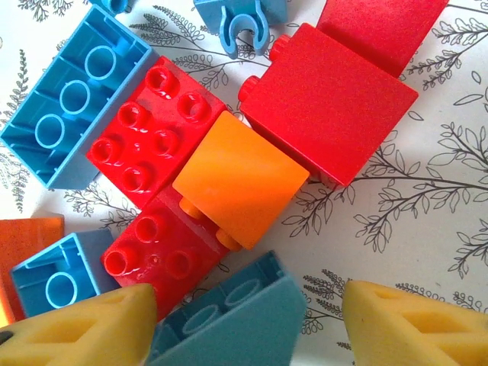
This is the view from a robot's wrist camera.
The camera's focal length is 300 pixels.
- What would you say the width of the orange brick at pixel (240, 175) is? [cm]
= 3
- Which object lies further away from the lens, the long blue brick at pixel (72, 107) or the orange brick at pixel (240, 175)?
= long blue brick
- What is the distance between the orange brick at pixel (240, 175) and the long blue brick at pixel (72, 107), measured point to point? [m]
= 0.07
